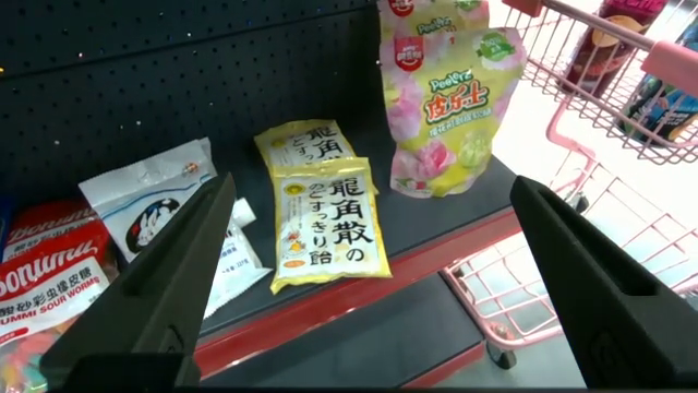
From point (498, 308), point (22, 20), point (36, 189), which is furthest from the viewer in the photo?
point (498, 308)

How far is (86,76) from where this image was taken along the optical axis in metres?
0.424

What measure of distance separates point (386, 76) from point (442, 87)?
66 mm

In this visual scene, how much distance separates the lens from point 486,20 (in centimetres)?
52.5

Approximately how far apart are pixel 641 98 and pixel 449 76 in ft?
0.722

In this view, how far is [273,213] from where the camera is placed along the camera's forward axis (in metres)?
0.466

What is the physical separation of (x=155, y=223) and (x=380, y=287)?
270 mm

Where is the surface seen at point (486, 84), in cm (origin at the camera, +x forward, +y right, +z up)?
(41.6, 16.2, 14.0)

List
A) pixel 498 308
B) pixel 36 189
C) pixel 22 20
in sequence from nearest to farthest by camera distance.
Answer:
pixel 22 20
pixel 36 189
pixel 498 308

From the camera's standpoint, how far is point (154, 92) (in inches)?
18.38

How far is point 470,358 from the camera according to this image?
779mm

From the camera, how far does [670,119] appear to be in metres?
0.392

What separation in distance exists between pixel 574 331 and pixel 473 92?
37.6 cm

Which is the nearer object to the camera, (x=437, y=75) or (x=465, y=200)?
(x=437, y=75)

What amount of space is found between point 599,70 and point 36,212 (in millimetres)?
764

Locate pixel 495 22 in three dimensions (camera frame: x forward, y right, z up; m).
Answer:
(0.533, 0.221, 0.273)

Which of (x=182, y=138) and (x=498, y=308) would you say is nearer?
(x=182, y=138)

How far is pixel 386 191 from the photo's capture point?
0.503 meters

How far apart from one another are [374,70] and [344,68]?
0.182 ft

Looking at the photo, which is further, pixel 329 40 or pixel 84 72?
pixel 329 40

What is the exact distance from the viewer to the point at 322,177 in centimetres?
49.4

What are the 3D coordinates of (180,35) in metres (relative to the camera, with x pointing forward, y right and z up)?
(0.438, -0.207, 0.208)

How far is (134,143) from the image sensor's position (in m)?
0.498
